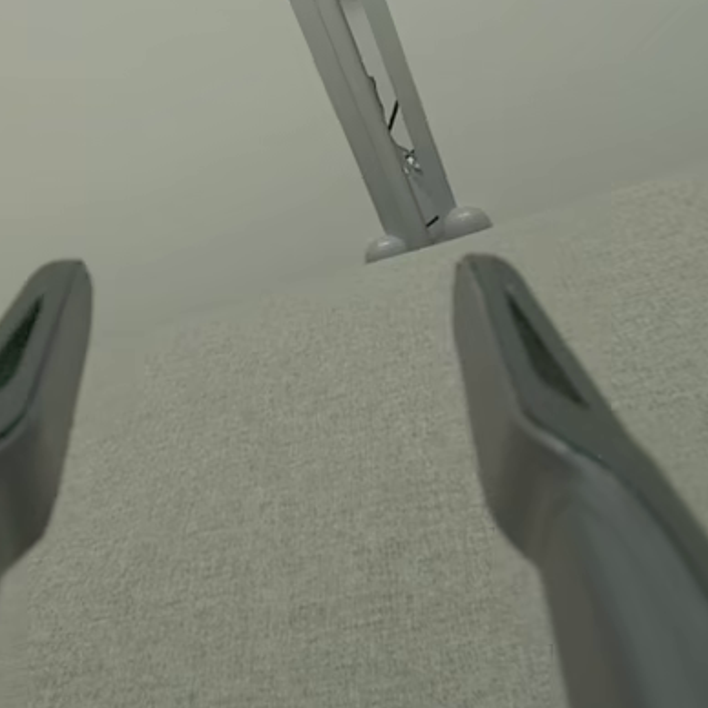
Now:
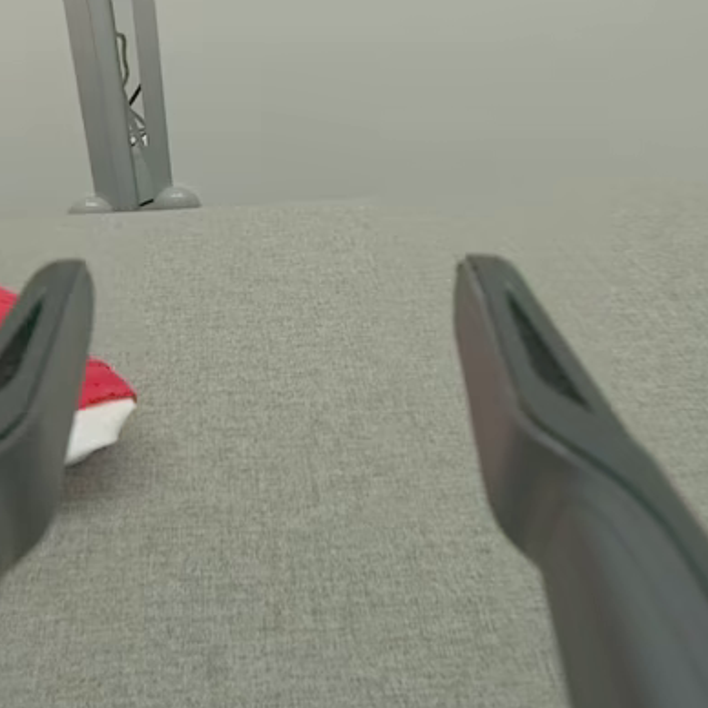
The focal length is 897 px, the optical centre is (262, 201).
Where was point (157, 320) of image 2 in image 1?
hidden
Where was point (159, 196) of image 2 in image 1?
[444, 219]
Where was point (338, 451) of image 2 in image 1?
out of view
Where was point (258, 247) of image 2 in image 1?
[581, 248]
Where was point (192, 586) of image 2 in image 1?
hidden
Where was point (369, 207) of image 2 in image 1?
[684, 180]
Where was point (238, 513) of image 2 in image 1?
hidden
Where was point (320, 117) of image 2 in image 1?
[590, 97]
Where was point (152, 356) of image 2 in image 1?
hidden
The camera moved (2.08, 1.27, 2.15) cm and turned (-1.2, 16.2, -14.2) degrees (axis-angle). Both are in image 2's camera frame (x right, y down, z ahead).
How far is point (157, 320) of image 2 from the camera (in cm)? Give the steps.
In image 1: hidden, so can't triangulate
Depth ≈ 35.6 cm
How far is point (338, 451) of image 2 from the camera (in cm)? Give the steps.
In image 1: out of view, so can't triangulate
Depth ≈ 28.4 cm
